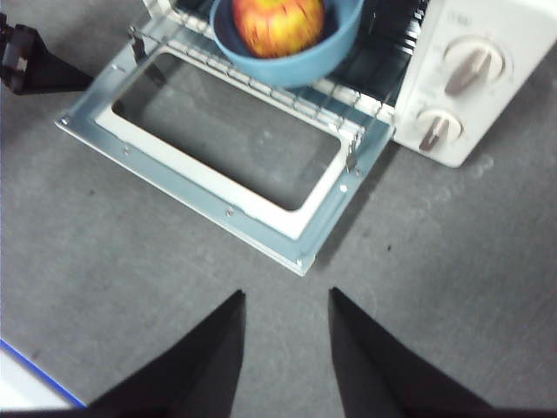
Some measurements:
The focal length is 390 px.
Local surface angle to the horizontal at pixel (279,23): 44°
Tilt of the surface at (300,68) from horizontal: 85°
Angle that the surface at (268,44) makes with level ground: 65°
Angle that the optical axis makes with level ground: 69°
